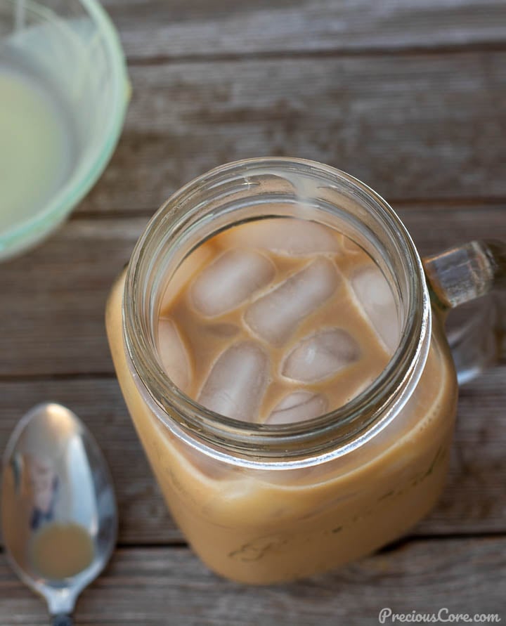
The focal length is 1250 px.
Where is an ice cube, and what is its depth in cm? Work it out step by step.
Position in the image: (283, 236)
Edge pixels: (223, 233), (338, 242)
Apparent span = √((338 - 223)² + (242 - 233)²) = 115 px
True span ≈ 3.0 cm
Distance from the camera = focal length × true span / apparent span = 1250 × 3.0 / 115 = 32.6 cm
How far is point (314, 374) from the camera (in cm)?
30.5
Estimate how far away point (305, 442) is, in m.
0.28
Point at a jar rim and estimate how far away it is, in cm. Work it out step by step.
Position in the image: (276, 435)
Edge pixels: (124, 290), (407, 398)
Apparent span = √((407 - 124)² + (398 - 290)²) = 303 px
True span ≈ 6.8 cm
Distance from the camera = focal length × true span / apparent span = 1250 × 6.8 / 303 = 28.1 cm
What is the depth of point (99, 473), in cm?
39.2
